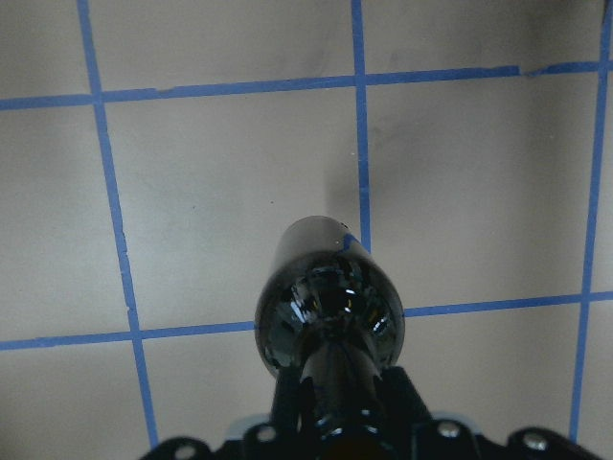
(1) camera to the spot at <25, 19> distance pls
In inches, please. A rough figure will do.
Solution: 15 inches
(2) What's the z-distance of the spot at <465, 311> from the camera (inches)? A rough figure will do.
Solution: 19 inches
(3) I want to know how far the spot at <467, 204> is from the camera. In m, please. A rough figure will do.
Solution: 0.45 meters
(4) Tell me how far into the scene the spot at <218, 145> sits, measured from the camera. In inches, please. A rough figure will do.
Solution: 17 inches
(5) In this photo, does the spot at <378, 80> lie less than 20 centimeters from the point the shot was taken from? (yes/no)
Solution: no
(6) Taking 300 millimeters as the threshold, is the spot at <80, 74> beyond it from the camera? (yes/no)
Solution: yes
